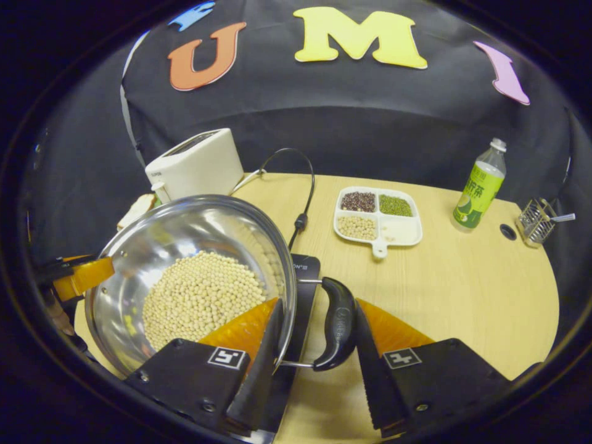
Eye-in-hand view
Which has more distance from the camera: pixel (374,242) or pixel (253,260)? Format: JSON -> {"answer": "pixel (374,242)"}
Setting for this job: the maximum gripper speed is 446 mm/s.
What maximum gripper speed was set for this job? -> 446 mm/s
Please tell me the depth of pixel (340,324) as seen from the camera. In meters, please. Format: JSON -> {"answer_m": 0.105}
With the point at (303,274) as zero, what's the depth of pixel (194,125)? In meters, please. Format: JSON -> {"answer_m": 0.320}
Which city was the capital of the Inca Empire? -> Cusco was the capital of the Inca Empire.
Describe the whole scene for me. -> A gripper is at the handle of a shiny metal pan holding many pale round beans, above a light wooden table. Behind it are a white appliance with a cord, a white divided dish with different beans or grains, a bottle with a green label and a small wire holder. A dark cloth hangs at the back with large colourful letters on it.
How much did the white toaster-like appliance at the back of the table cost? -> I can't tell its price from the photo.
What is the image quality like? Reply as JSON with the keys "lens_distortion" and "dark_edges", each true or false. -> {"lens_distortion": true, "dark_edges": true}
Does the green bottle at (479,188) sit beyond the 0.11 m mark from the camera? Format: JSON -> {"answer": true}
